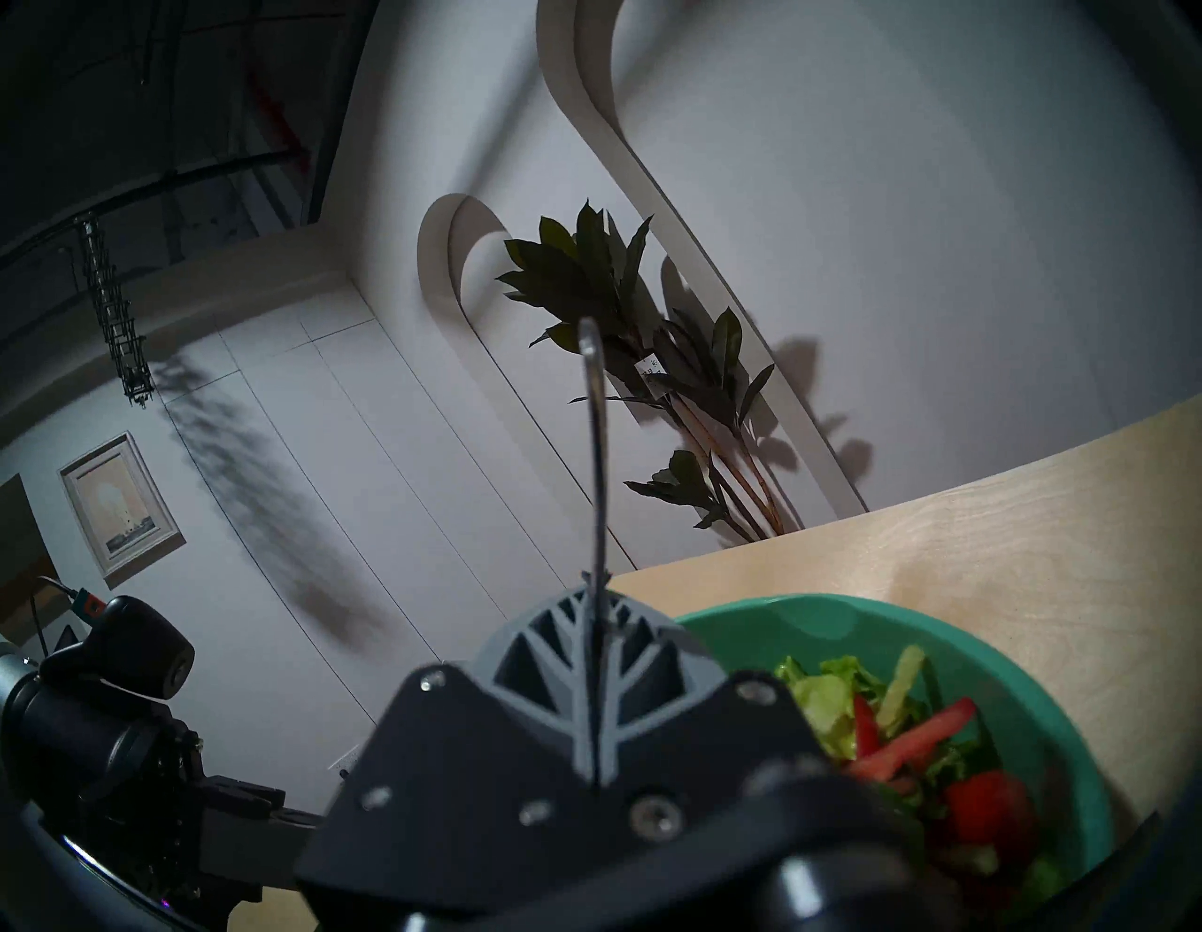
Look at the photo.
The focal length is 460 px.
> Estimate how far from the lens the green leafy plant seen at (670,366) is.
Its depth is about 1.371 m.
